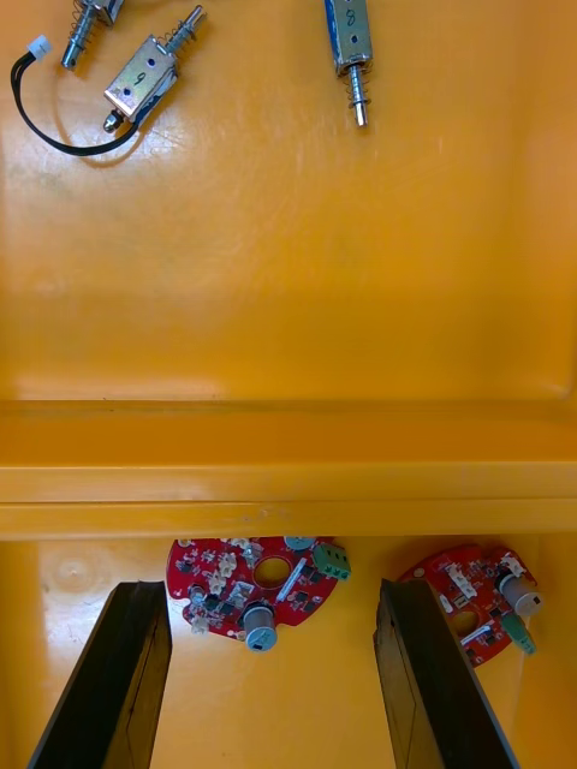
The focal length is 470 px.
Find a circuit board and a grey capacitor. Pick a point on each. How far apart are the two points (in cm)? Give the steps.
Circuit board: pixel (468, 578), depth ≈ 24.2 cm
Grey capacitor: pixel (259, 626), depth ≈ 23.7 cm
Gap across the image ≈ 11.0 cm
Depth gap = 24.2 - 23.7 = 0.5 cm
Straight-line distance = sqrt(gap across the image^2 + depth gap^2) = sqrt(11.0^2 + 0.5^2) = 11.0 cm
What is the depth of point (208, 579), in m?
0.238
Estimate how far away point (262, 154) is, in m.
0.208
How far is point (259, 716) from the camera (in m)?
0.275
